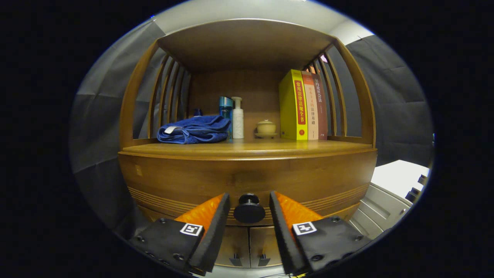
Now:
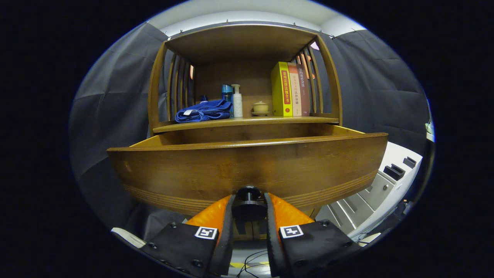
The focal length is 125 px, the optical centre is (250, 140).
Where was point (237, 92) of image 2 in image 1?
[237, 107]
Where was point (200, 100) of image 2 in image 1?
[193, 115]
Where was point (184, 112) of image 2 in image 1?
[166, 130]
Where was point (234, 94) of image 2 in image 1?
[235, 109]
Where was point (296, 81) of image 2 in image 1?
[312, 94]
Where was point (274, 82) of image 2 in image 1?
[285, 96]
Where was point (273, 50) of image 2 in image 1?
[283, 56]
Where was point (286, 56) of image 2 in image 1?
[297, 64]
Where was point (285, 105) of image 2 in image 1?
[298, 126]
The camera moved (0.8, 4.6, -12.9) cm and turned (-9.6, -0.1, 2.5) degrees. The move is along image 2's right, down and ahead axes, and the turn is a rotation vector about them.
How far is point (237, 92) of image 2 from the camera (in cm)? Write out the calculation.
Match in image 1: (237, 107)
Lens distortion: too large to triangulate
Depth: about 59.4 cm
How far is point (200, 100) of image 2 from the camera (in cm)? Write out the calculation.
Match in image 1: (193, 115)
Lens distortion: too large to triangulate
Depth: about 63.5 cm
